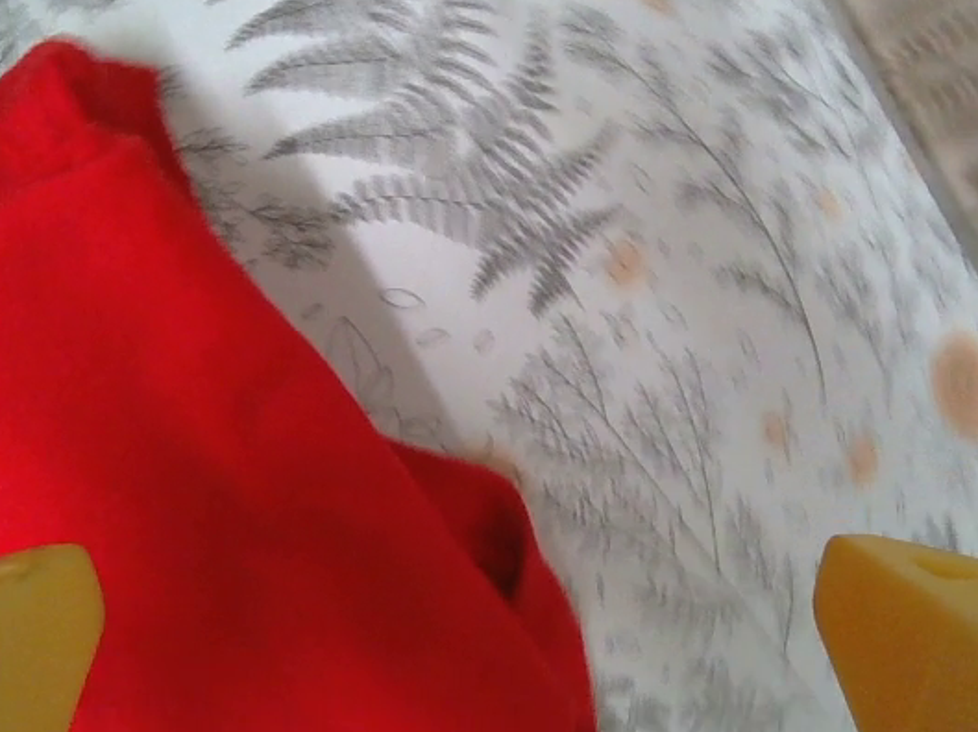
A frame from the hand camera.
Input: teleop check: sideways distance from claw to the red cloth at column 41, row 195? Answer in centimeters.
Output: Left: 7.1 centimeters.
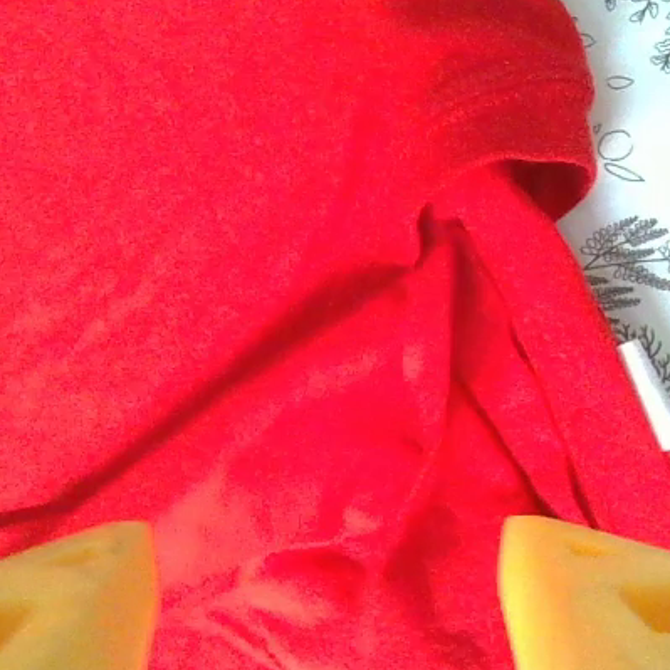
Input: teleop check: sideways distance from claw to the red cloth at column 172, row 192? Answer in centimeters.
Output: Left: 5.2 centimeters.
